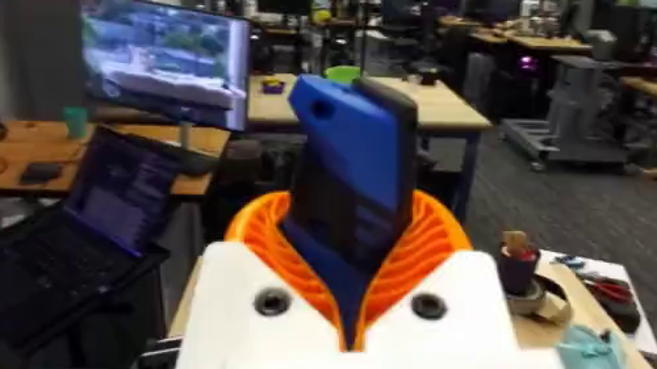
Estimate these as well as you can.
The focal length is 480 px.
the surface at x=22, y=117 distance from viewpoint (feet): 11
sensor-to-laptop at x=65, y=238 distance (feet): 3
the surface at x=191, y=19 camera distance (feet): 5
the surface at x=132, y=107 or the surface at x=614, y=154 nearer camera: surface at x=132, y=107
measured depth of the surface at x=400, y=4 (feet): 20
distance camera to the surface at x=545, y=200 (feet): 11
the surface at x=640, y=204 range from camera (feet): 11
